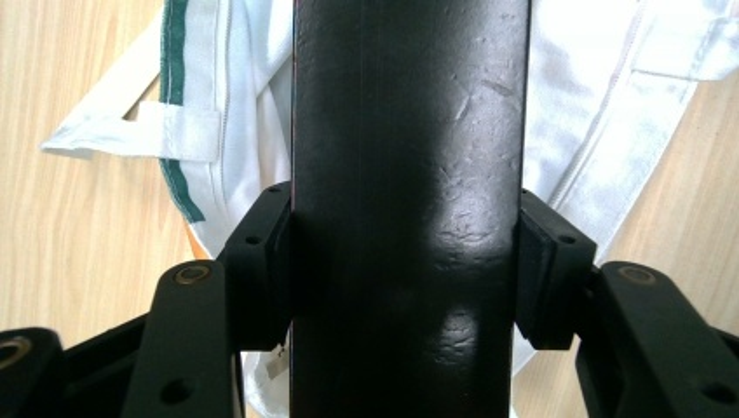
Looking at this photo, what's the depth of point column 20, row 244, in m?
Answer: 0.302 m or so.
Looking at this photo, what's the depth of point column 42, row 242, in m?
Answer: 0.297 m or so.
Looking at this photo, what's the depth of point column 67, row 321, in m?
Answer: 0.299 m or so.
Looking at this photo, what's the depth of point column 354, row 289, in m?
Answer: 0.088 m or so.
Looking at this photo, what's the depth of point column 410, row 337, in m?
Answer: 0.088 m or so.
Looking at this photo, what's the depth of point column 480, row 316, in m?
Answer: 0.088 m or so.
